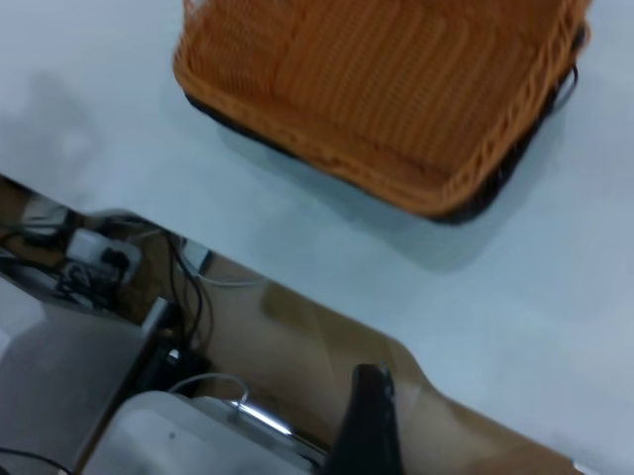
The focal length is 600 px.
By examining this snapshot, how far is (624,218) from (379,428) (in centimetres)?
47.7

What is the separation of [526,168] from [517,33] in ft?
0.407

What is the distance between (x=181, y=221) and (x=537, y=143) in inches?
13.60

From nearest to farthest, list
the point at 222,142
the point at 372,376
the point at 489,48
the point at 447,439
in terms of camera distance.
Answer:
the point at 372,376 < the point at 489,48 < the point at 222,142 < the point at 447,439

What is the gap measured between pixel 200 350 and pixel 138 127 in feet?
2.895

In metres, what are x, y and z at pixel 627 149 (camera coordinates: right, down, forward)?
(0.269, -0.080, 0.519)

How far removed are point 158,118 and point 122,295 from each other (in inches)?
39.39

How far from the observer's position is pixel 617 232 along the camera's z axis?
0.503 meters

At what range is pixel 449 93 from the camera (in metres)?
0.481

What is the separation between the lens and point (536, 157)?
537mm

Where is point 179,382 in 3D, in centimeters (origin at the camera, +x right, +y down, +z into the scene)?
(-28.9, 30.7, 132.7)

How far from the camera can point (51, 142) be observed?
677 millimetres

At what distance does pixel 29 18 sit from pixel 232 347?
879 millimetres

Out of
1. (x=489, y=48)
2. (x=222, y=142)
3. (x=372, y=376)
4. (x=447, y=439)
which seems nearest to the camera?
(x=372, y=376)

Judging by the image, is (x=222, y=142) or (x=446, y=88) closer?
(x=446, y=88)

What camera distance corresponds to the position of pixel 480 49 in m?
0.479

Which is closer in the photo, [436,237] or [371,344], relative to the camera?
[436,237]

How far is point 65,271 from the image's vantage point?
1.480 m

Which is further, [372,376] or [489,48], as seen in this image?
[489,48]

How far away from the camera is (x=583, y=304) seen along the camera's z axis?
0.494m

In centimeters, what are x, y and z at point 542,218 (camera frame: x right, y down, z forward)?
(19.8, -2.1, 52.1)

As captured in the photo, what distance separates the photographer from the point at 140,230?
159.6 cm

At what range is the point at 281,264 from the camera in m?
0.569
